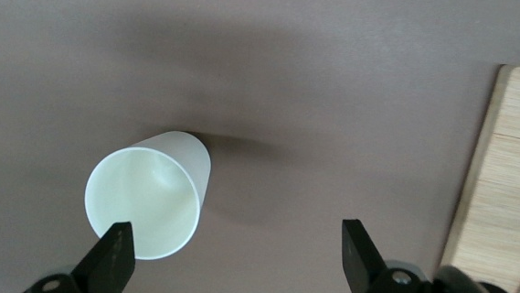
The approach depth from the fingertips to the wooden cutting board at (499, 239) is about 107 millimeters.
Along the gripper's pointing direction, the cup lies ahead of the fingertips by 123 millimeters.
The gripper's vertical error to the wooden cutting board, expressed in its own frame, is 67 millimeters down.
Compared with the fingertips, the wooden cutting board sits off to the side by 203 millimeters to the right.
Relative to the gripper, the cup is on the left.
